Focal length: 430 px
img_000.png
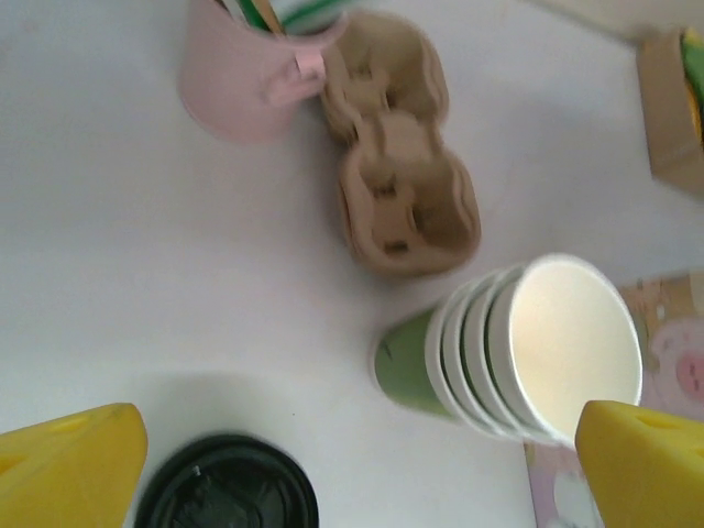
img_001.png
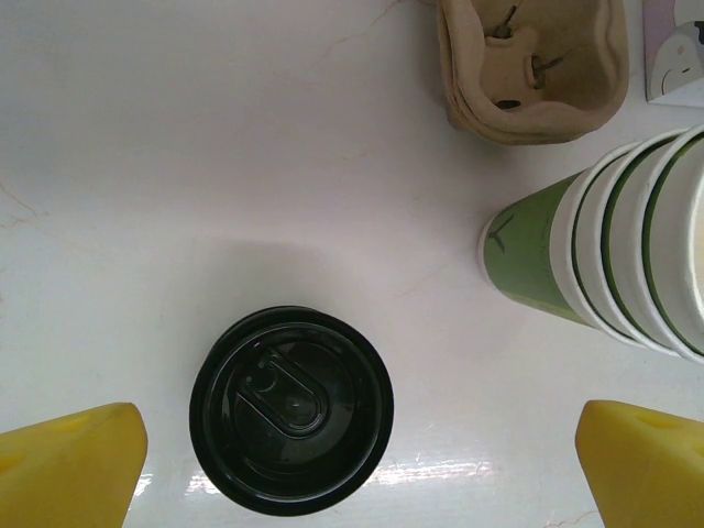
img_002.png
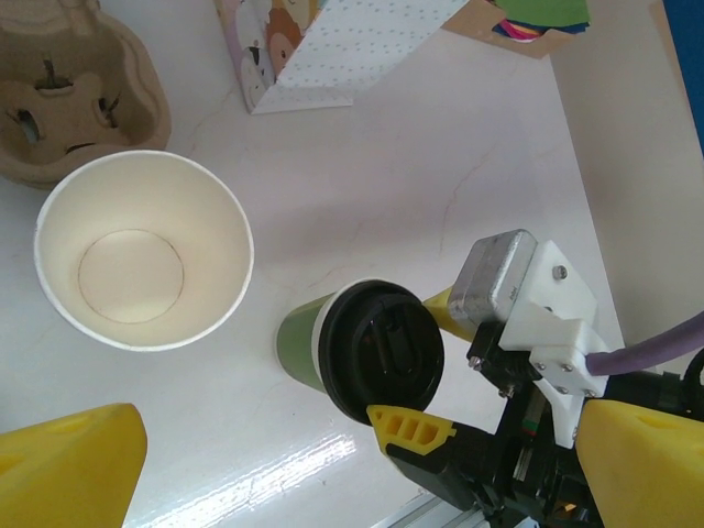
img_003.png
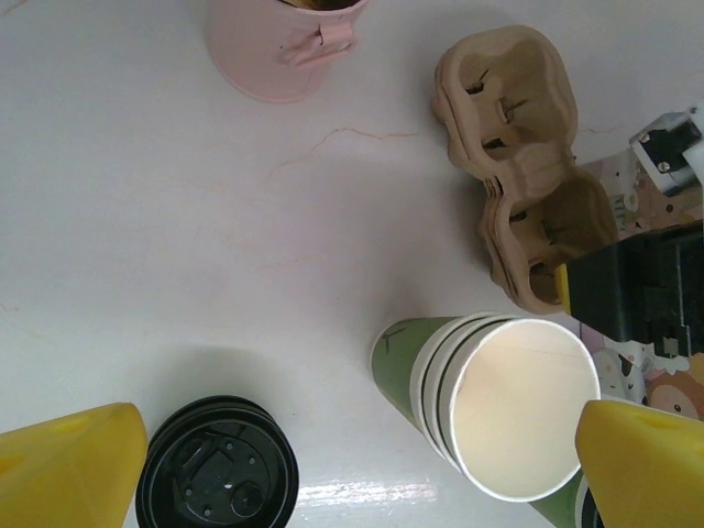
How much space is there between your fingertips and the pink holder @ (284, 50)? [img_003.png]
220 mm.
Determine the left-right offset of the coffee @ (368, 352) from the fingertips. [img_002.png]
Right by 7 mm.
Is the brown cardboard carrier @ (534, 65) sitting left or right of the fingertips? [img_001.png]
Right.
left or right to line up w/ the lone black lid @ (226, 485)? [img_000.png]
Left.
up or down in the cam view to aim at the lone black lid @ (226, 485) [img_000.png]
Down.
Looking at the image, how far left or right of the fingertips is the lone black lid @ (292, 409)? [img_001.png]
Left by 32 mm.
